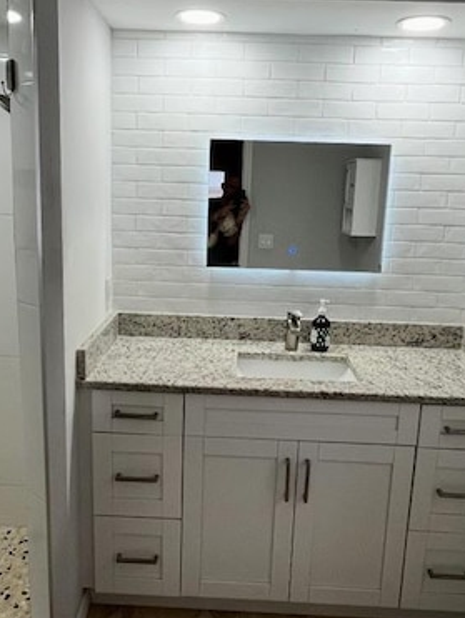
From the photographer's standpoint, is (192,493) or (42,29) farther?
(192,493)

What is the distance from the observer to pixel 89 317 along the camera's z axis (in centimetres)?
191

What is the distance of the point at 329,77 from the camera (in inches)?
84.6

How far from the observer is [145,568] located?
75.9 inches

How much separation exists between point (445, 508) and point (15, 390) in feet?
5.94

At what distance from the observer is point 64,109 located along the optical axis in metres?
1.49

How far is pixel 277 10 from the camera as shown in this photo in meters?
1.82

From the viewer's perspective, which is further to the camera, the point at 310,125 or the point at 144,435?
the point at 310,125

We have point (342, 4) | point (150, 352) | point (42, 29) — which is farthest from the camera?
point (150, 352)

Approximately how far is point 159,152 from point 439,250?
4.22ft

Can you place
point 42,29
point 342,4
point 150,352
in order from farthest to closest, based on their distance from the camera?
point 150,352, point 342,4, point 42,29

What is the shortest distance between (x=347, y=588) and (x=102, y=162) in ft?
6.20

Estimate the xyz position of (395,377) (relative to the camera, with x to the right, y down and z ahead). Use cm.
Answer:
(61, 26, 195)

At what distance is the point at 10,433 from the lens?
231cm

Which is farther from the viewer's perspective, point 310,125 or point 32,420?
point 310,125

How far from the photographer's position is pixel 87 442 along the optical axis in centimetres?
183

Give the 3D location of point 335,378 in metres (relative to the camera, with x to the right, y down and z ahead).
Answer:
(0.42, 0.29, 2.14)

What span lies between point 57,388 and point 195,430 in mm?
505

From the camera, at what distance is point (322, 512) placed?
6.16 feet

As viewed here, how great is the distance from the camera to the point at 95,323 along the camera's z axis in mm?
2012

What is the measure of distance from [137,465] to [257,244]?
1.05m

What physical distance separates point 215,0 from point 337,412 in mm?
1477

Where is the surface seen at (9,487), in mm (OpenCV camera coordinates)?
(-1041, 828, 2369)
